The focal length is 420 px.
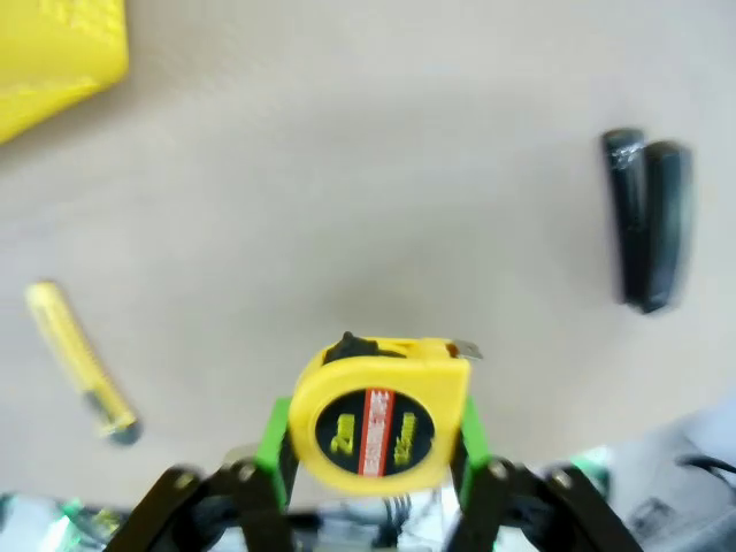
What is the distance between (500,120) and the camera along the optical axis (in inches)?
8.56

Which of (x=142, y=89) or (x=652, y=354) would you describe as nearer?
(x=142, y=89)

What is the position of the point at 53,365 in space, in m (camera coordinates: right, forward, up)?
(-0.252, 0.263, -0.061)

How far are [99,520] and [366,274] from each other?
24.25 inches

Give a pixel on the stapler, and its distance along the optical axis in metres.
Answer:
(646, 220), 0.202 metres

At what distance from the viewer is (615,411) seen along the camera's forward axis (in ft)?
0.98

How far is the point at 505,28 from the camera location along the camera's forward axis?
19.7cm

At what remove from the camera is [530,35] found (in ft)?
0.65

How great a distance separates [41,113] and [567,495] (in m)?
0.30

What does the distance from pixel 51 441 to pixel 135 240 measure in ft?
0.77

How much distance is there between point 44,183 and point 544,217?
0.33 m

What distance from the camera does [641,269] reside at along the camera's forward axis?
0.22 metres

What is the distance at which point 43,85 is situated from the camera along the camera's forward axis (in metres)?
0.13

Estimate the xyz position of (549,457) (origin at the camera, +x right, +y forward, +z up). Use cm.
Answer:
(15.1, 30.9, -14.1)

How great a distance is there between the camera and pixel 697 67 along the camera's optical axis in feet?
0.66

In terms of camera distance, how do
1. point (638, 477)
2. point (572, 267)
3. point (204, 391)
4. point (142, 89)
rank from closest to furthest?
1. point (142, 89)
2. point (572, 267)
3. point (204, 391)
4. point (638, 477)

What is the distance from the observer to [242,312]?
0.25 m

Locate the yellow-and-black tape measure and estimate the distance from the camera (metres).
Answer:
[378, 415], 0.116 metres

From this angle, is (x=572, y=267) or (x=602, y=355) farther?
(x=602, y=355)
